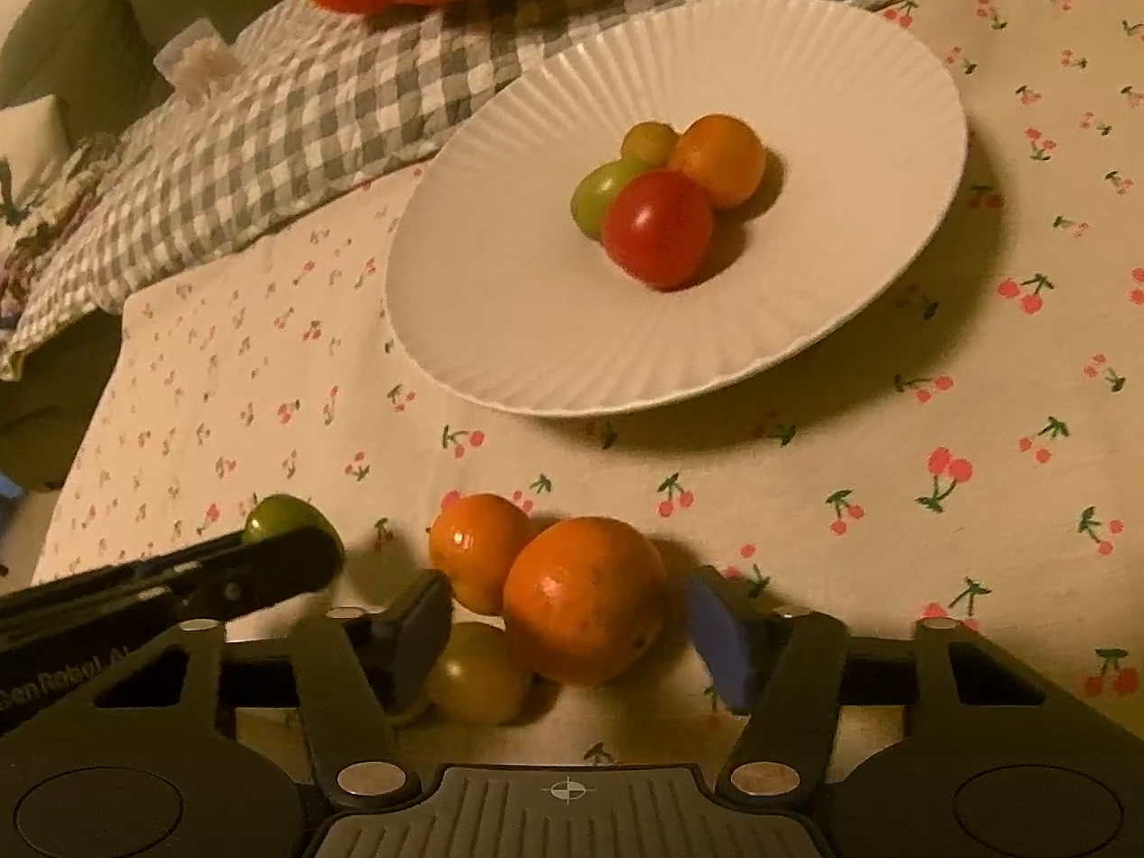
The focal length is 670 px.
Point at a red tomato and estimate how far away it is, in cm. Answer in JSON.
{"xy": [656, 231], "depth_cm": 20.6}
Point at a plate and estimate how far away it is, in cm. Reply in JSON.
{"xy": [506, 304], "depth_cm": 23.8}
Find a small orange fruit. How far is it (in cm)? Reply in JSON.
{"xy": [721, 154], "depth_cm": 21.2}
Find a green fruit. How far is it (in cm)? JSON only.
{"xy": [602, 187], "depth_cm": 23.5}
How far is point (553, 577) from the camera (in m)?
0.15
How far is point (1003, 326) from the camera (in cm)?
16.6
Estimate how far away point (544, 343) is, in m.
0.22
